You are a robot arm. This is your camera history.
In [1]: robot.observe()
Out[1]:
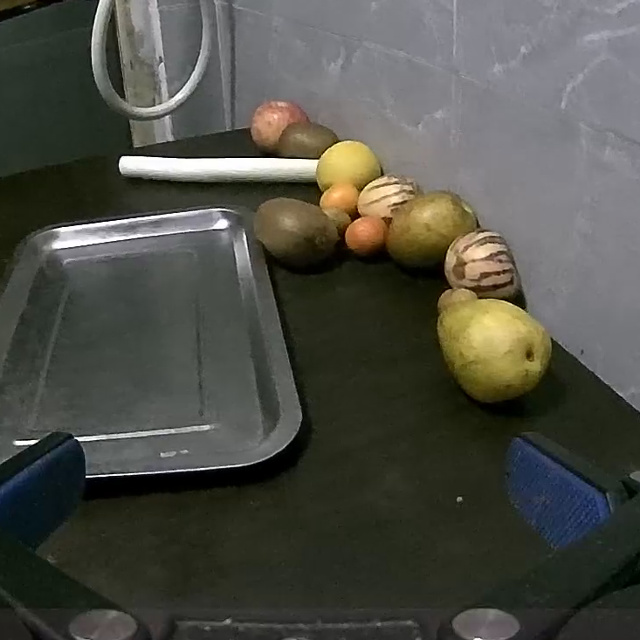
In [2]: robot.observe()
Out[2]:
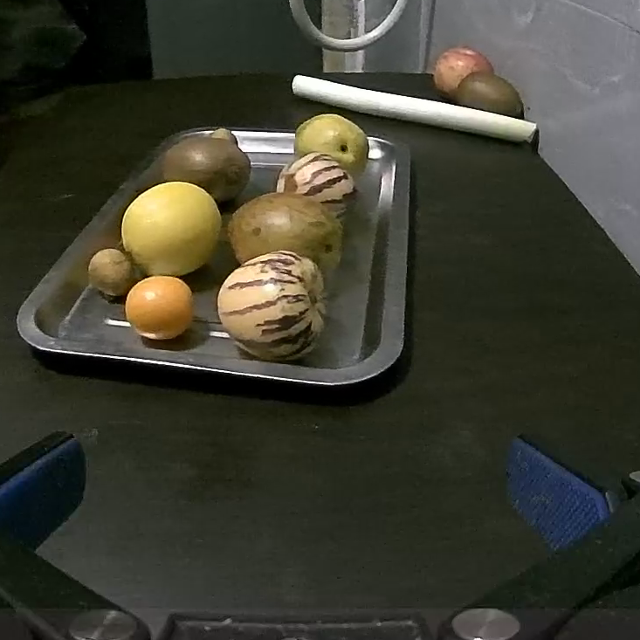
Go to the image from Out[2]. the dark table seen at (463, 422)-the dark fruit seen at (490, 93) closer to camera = The dark table.
